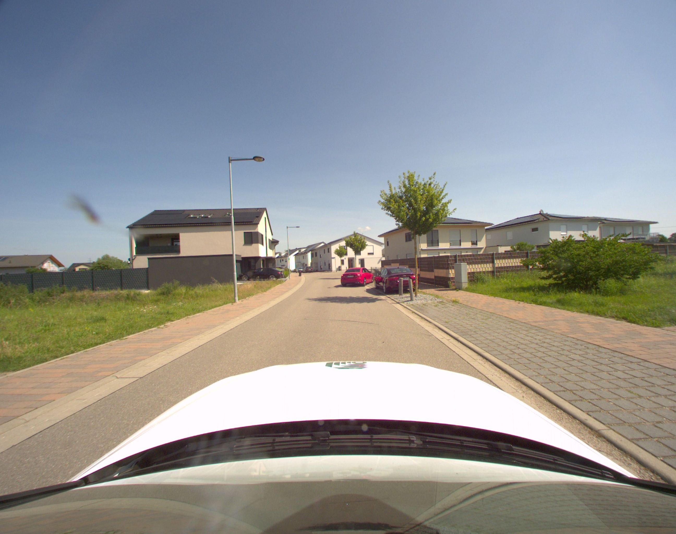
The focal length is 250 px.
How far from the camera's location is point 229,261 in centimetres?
2592

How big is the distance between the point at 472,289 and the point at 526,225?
31743mm

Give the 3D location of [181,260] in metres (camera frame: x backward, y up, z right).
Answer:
(-25.29, 0.52, -16.17)

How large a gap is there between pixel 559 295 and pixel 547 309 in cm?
157

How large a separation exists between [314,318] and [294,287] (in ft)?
37.4

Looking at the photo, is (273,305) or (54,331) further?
(273,305)

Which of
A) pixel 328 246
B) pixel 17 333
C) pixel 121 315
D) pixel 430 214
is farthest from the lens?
pixel 328 246

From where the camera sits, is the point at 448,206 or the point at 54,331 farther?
the point at 448,206

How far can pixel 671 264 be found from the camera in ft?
50.9

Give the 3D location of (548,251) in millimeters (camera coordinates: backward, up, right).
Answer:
(-10771, 595, 8758)

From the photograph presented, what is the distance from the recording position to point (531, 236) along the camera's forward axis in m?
35.1

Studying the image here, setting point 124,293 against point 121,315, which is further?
point 124,293

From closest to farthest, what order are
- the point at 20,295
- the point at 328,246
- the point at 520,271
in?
the point at 520,271, the point at 20,295, the point at 328,246

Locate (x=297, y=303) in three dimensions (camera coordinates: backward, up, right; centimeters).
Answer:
(-1071, -159, -192)

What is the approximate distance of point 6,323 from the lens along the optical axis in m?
6.92

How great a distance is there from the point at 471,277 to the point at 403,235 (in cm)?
2034

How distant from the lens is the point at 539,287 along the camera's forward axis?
10.5 metres

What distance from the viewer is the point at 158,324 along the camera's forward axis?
22.3 ft

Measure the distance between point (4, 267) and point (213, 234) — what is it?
79503 millimetres

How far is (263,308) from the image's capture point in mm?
9588

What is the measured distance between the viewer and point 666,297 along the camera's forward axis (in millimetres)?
7405

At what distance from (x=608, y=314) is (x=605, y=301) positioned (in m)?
1.50

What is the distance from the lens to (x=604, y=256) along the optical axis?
8.44 metres
